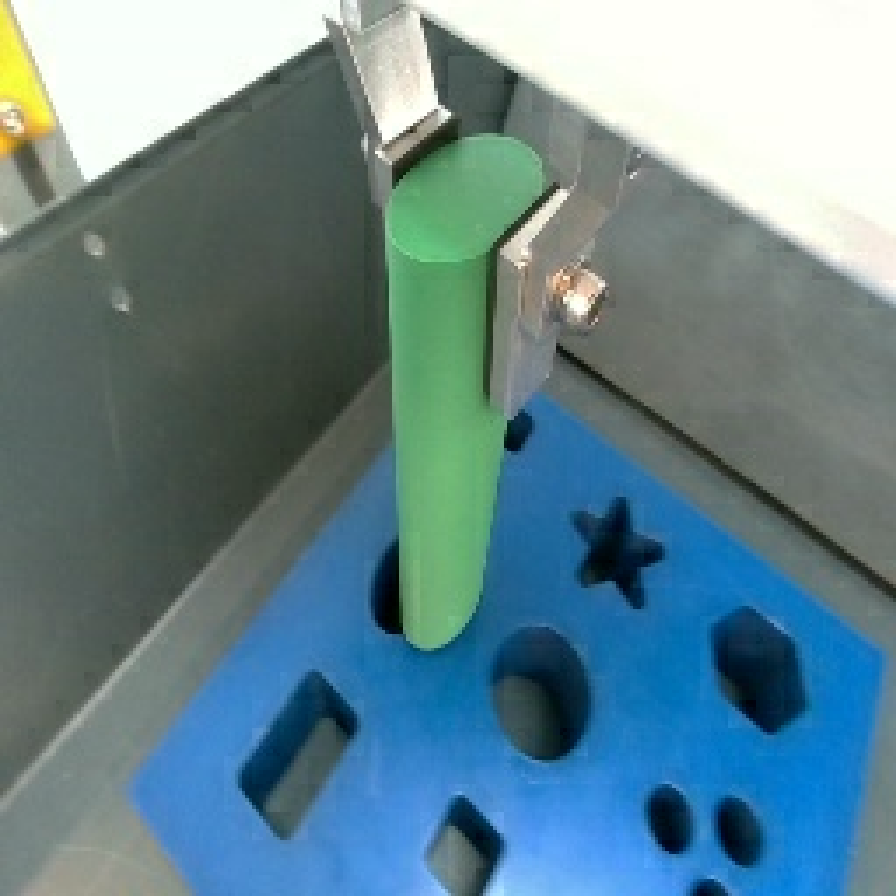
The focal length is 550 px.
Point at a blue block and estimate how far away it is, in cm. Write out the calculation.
Pixel: (719, 726)
Endpoints: (236, 647), (869, 647)
Apparent size = 869 - 236 = 633 px
True size ≈ 27.9 cm
Distance = focal length * true size / apparent size = 550 * 27.9 / 633 = 24.2 cm
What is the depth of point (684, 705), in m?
0.227
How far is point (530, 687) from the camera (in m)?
0.271
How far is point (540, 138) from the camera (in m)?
0.371
